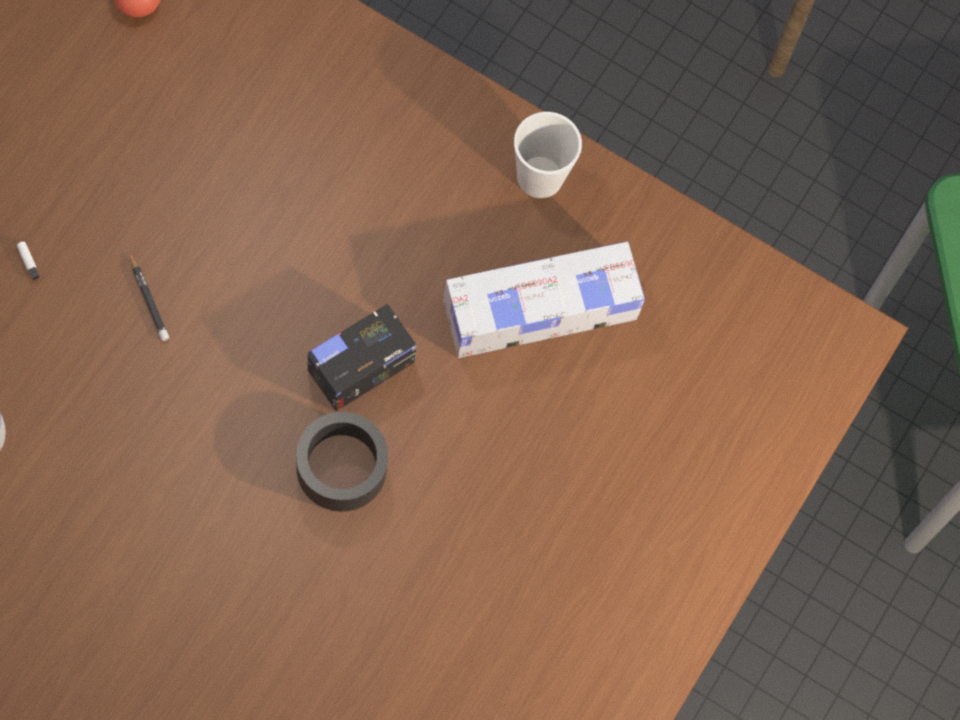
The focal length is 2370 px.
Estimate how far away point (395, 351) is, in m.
2.611
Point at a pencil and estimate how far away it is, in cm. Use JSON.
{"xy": [149, 300], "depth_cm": 266.8}
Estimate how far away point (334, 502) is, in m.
2.578
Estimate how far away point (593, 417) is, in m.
2.668
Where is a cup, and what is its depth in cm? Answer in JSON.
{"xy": [545, 152], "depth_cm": 275.5}
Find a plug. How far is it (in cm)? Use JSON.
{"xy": [28, 260], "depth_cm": 267.1}
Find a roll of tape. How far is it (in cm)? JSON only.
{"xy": [339, 428], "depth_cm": 261.5}
